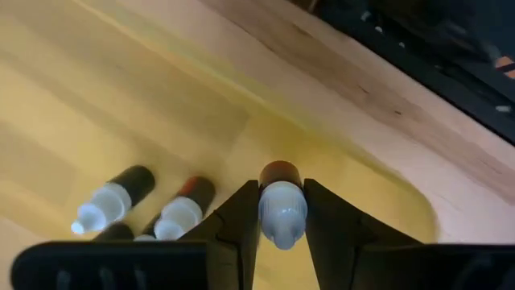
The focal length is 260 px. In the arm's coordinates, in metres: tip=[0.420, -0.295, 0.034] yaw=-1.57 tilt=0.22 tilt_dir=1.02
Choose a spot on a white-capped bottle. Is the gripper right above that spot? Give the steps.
White-capped bottle: at (281, 205)
Going straight down, the gripper lands at: (283, 193)
Error right in the image ≈ 0.001 m
Error up in the image ≈ 0.007 m, ignoring height (the point only appears below the landing spot because of the viewpoint)
Image right, in the arm's axes = (cos(yaw), sin(yaw)) = (cos(-1.57), sin(-1.57)) = (0.001, -1.000)
Image up, in the arm's axes = (-sin(yaw), cos(yaw)) = (1.000, 0.001)
Move = error right · image right + error up · image up = 0.001 · (0.001, -1.000) + 0.007 · (1.000, 0.001) = (0.007, -0.001) m
New position = tip + move = (0.420, -0.295) + (0.007, -0.001) = (0.427, -0.296) m
Distance to move = √(0.007² + (-0.001)²) = 0.007 m
Lined up (within 0.02 m)? 0.007 < 0.02, so yes
